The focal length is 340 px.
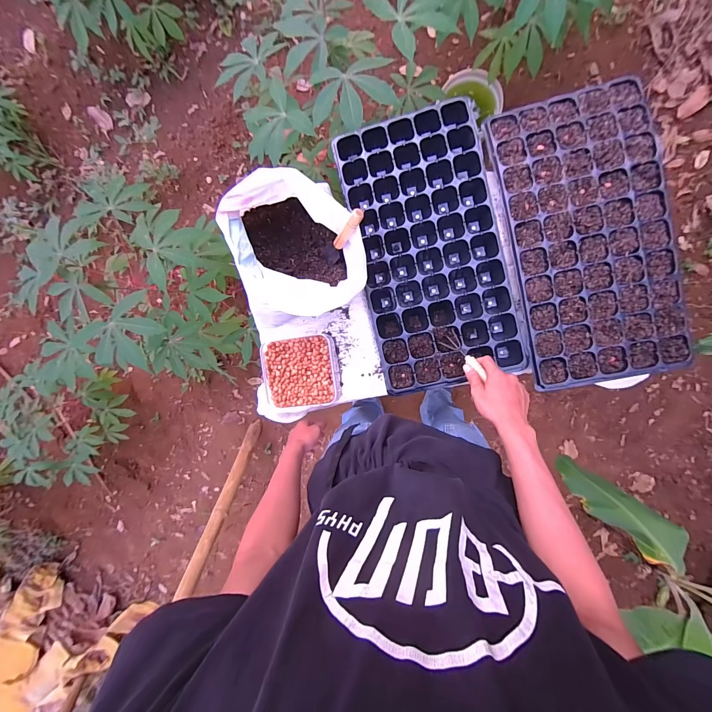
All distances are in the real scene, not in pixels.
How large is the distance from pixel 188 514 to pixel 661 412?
221.1 centimetres

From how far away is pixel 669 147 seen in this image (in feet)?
4.166

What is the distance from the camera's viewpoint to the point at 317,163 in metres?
0.981

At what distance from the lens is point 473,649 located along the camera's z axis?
8.05 inches

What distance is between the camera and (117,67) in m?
1.439

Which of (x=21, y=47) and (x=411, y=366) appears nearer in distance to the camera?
(x=411, y=366)

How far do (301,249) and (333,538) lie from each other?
1.762ft

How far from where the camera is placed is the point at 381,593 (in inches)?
9.99

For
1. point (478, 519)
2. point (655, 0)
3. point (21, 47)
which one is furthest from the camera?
point (21, 47)

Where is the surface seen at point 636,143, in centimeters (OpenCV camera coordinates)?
(49.7, -37.6, 59.6)

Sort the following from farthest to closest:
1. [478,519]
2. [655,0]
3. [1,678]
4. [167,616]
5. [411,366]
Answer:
[1,678], [655,0], [411,366], [478,519], [167,616]

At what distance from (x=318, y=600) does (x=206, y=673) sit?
81 millimetres

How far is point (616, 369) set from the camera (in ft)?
2.042

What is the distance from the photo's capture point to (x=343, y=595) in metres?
0.254

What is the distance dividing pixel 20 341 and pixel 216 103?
4.593 ft

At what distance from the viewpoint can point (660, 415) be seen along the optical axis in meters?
1.489

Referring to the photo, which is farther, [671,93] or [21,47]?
[21,47]

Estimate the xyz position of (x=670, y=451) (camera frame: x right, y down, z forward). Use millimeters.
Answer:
(1418, 431, 1516)

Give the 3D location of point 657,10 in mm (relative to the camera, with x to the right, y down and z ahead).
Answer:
(1059, -1212, 1179)

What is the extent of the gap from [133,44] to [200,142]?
0.427 metres

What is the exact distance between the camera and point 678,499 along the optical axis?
152.5 cm

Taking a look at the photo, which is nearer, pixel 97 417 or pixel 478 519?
pixel 478 519
